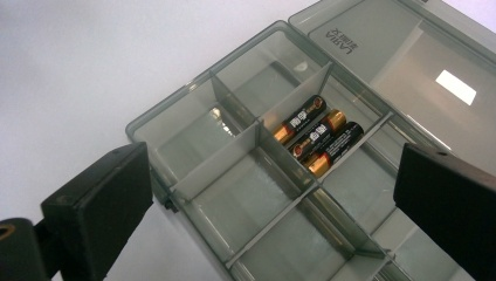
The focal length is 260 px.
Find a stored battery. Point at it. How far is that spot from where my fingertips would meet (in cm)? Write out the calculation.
Where the fingertips would meet: at (267, 155), depth ~ 11.2 cm
Stored battery: at (324, 130), depth ~ 17.4 cm
Ahead = object depth - fingertip depth = 17.4 - 11.2 = 6.2 cm
Right of the fingertips ~ 4.4 cm
Down from the fingertips ~ -1.3 cm
Straight-line distance = sqrt(ahead**2 + right**2 + down**2) = sqrt(6.2**2 + 4.4**2 + (-1.3)**2) = 7.7 cm
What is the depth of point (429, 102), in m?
0.20
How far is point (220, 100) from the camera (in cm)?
19.0
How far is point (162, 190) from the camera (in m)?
0.15
